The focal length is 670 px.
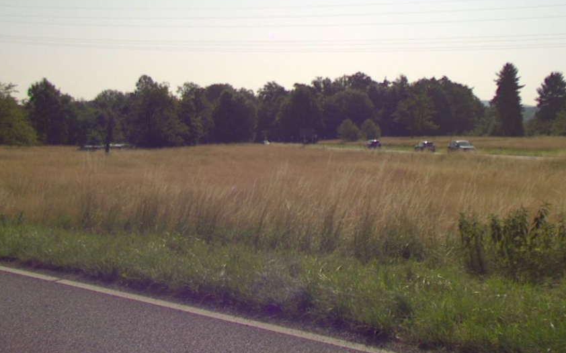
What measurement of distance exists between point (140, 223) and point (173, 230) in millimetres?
821

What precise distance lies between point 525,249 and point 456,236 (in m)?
1.14

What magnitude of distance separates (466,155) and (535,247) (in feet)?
173

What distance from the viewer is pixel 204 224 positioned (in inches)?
364

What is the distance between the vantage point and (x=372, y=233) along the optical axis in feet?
25.8

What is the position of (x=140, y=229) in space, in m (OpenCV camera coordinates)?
(-1.99, 0.71, 9.27)

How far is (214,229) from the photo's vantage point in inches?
353

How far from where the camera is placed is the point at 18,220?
1058 centimetres

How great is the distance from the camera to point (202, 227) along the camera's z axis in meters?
9.22

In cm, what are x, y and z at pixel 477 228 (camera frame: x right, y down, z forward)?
(201, 52, 719)

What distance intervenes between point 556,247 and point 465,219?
0.93 metres

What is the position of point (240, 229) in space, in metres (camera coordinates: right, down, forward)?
(-0.62, 0.73, 9.49)

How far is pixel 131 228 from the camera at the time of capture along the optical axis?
29.9 feet

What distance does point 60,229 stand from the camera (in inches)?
387

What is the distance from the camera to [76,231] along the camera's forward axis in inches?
388

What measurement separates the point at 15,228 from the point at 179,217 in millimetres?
2389

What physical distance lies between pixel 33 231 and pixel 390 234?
4.74m

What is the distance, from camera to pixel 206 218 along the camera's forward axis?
922cm
